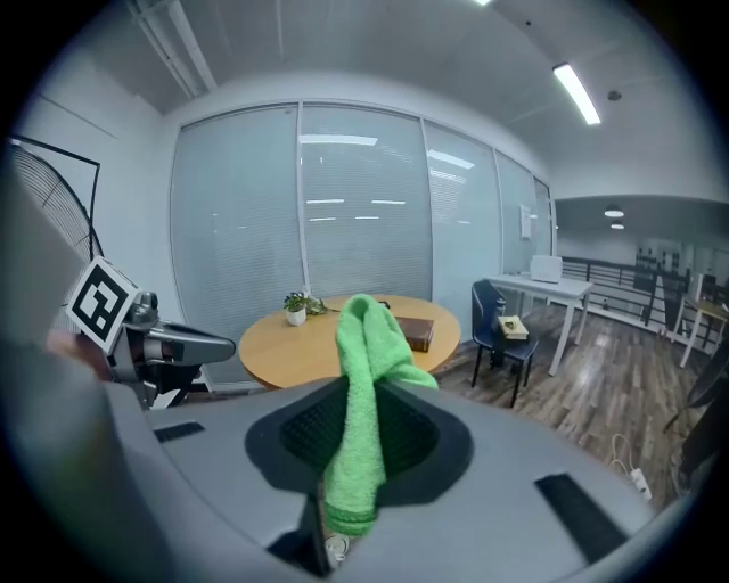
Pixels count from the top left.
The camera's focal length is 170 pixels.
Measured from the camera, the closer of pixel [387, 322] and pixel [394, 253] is pixel [387, 322].
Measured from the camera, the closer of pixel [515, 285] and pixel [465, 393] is pixel [465, 393].
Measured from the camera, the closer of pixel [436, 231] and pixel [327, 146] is pixel [327, 146].
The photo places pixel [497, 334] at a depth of 106.3 centimetres.
